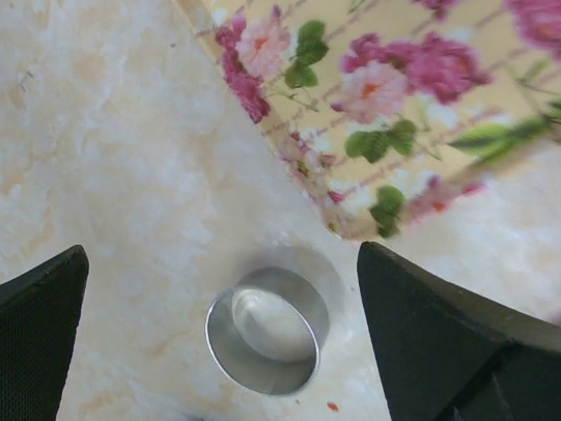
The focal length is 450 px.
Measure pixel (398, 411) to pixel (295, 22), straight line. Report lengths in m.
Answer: 0.194 m.
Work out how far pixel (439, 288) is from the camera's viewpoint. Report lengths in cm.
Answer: 11.0 cm.
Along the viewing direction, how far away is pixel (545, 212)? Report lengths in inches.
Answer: 9.2 in.
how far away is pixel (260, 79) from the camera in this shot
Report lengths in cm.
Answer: 25.3 cm.
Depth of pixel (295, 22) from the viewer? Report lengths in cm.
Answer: 23.9 cm.
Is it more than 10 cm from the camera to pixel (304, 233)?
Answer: Yes.
